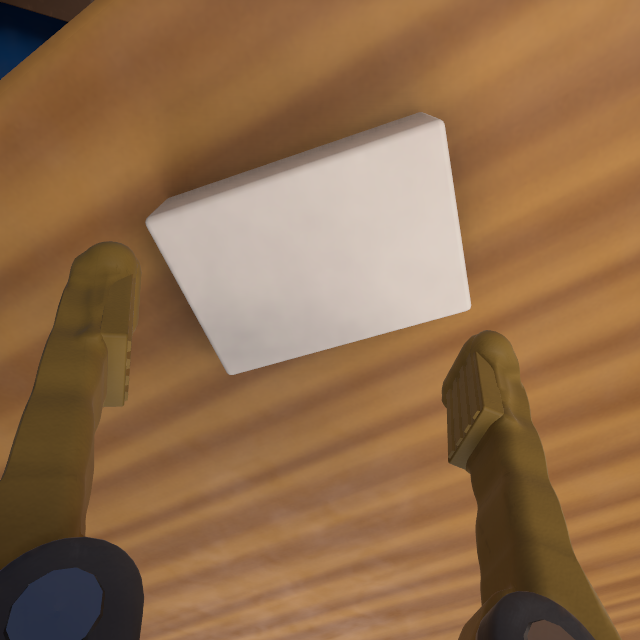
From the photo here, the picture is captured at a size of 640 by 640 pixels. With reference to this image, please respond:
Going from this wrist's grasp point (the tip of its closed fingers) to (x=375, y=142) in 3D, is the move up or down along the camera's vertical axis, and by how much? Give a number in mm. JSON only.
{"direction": "up", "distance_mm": 72}

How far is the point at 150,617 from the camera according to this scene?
1.380ft

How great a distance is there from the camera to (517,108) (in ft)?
0.628

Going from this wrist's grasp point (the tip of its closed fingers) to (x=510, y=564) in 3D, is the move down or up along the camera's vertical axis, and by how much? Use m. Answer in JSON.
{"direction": "down", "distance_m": 0.042}

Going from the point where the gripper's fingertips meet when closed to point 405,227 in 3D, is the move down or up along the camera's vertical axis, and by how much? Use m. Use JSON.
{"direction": "up", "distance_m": 0.042}

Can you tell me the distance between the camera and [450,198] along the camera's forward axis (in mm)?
177

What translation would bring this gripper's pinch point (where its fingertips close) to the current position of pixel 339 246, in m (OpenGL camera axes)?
(0.013, 0.034, -0.051)

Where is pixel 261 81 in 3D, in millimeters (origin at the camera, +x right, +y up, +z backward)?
(-25, 104, -183)

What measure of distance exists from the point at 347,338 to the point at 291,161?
3.44 inches

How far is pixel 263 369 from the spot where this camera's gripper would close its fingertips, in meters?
0.136

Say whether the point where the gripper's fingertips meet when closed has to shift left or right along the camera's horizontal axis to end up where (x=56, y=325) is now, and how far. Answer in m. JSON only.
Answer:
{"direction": "left", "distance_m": 0.052}

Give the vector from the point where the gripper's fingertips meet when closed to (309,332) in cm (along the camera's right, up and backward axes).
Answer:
(-0.1, -0.4, -7.4)

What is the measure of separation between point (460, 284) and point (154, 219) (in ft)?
0.459

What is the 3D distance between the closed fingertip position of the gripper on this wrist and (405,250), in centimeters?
7.5

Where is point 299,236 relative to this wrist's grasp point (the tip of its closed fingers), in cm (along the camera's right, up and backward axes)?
(-0.5, 3.8, -4.8)

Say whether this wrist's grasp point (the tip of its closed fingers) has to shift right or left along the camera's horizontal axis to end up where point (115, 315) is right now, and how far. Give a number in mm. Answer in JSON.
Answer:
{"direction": "left", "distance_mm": 42}

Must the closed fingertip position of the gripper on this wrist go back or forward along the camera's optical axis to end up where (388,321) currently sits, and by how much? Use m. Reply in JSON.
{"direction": "forward", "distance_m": 0.072}

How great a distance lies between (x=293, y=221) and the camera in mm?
180

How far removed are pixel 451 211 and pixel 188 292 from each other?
0.123 m

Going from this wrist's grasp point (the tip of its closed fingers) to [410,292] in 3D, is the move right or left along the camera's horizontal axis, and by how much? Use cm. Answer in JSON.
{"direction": "right", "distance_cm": 4.7}
